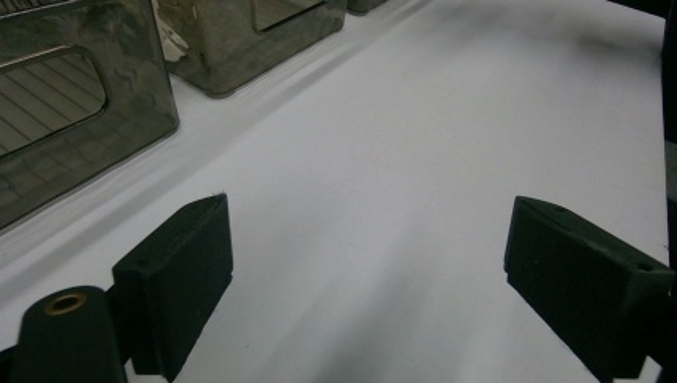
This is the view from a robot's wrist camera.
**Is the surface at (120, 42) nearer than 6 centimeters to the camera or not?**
no

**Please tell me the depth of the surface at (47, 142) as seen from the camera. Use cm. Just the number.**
14.1

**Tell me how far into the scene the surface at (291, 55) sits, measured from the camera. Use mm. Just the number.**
258

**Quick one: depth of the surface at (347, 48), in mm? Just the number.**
285

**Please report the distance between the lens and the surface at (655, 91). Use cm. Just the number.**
30.7

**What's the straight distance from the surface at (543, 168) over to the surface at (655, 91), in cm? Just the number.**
18.7

